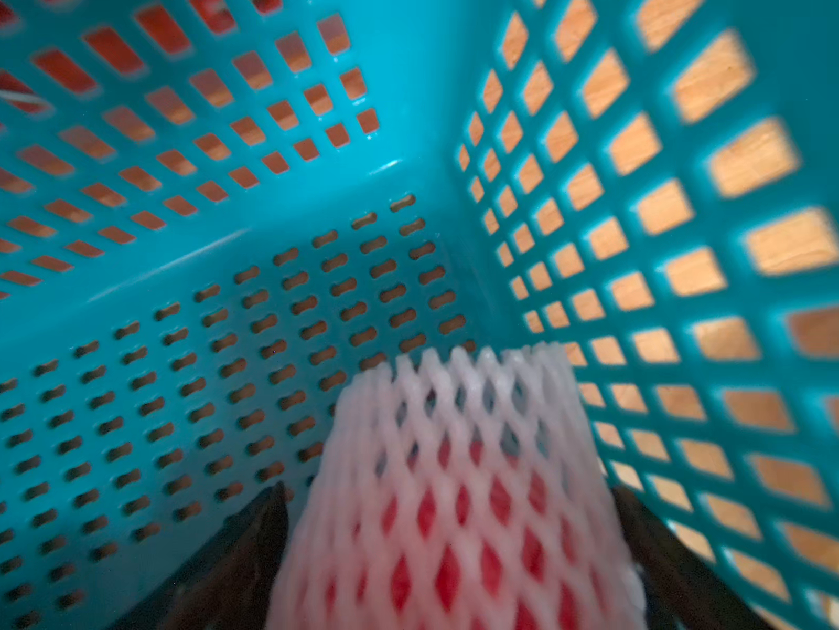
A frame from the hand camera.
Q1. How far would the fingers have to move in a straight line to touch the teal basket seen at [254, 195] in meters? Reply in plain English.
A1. Close to 0.107 meters.

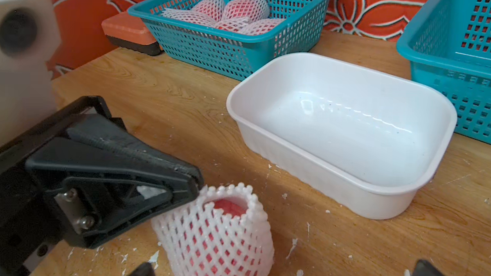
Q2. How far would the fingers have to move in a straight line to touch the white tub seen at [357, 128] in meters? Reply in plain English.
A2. Close to 0.295 meters.

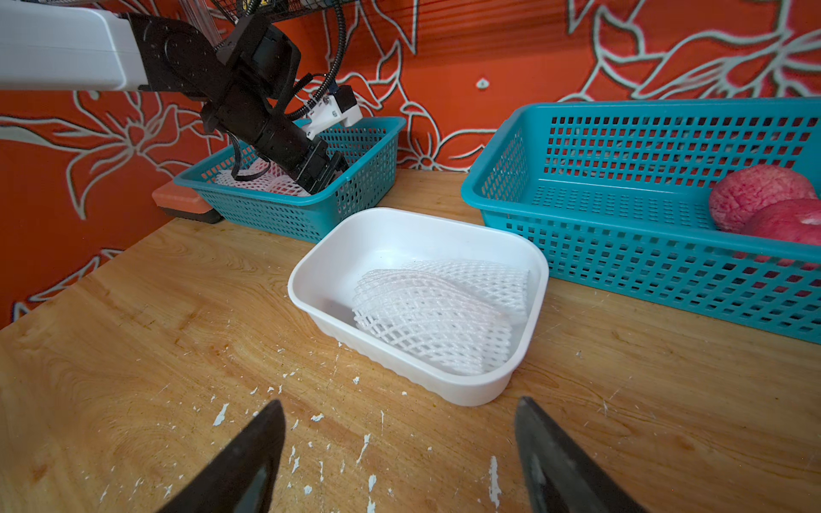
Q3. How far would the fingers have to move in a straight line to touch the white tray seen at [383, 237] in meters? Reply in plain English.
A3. Close to 0.316 meters.

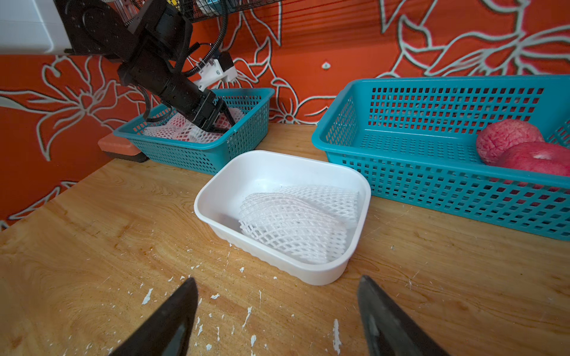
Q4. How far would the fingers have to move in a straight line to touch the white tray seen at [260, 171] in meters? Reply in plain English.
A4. Close to 0.320 meters.

